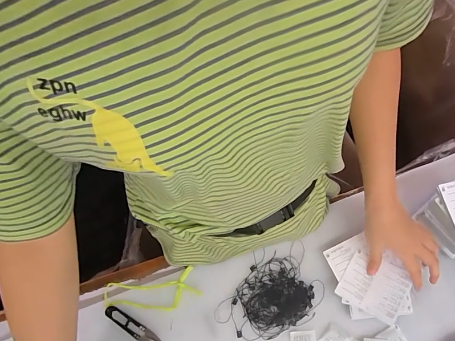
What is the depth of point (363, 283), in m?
0.52
